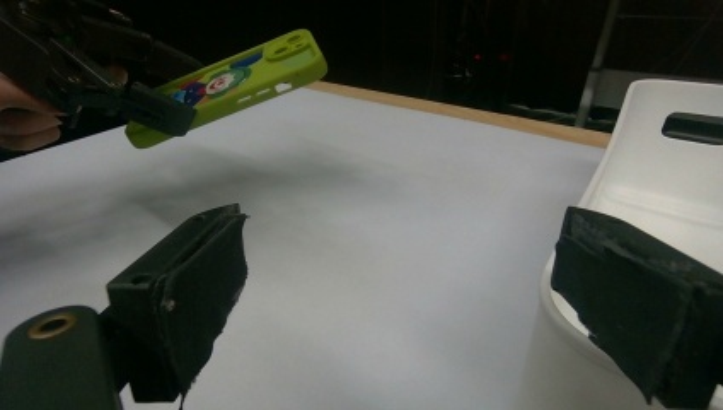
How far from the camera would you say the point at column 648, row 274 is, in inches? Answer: Approximately 2.6 in.
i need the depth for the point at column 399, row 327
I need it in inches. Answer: 8.6 in or so.
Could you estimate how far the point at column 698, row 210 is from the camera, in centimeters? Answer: The point at column 698, row 210 sits about 28.7 cm away.
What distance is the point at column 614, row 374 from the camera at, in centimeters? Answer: About 8.6 cm.
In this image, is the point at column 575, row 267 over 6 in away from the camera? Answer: No
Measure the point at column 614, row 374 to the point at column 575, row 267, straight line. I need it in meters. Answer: Around 0.027 m.
